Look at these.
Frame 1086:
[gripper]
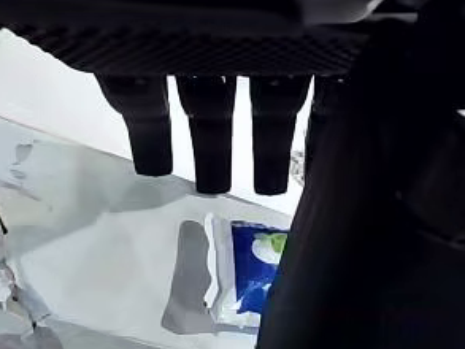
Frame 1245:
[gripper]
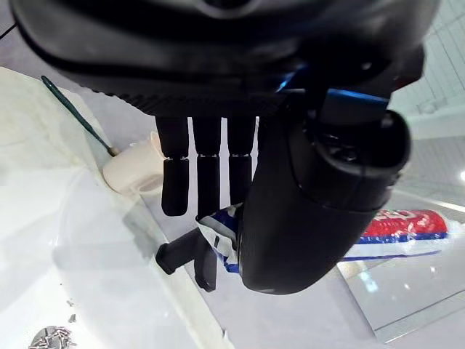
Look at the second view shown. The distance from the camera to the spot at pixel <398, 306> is 0.485 metres.
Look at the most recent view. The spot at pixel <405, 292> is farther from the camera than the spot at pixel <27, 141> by 0.130 metres.
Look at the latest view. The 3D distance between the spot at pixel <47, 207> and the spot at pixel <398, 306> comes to 0.702 metres.
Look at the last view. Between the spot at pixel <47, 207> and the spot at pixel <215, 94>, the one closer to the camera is the spot at pixel <215, 94>.
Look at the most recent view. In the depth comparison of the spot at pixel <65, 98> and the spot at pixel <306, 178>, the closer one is the spot at pixel <306, 178>.
